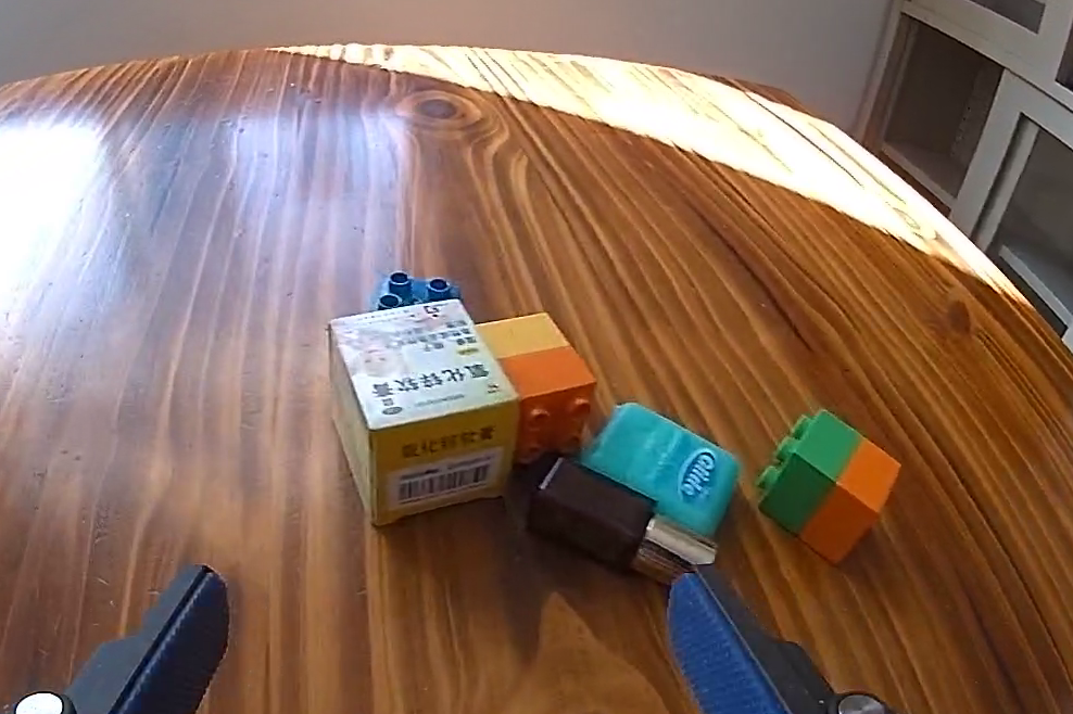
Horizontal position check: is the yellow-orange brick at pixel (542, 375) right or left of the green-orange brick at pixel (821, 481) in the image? Left.
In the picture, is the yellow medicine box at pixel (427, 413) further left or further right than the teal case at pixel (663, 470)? Left.
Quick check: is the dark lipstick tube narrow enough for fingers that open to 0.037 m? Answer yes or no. Yes.
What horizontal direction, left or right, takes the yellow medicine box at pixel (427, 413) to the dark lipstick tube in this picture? Right.
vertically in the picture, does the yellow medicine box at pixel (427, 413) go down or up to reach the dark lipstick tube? Down.
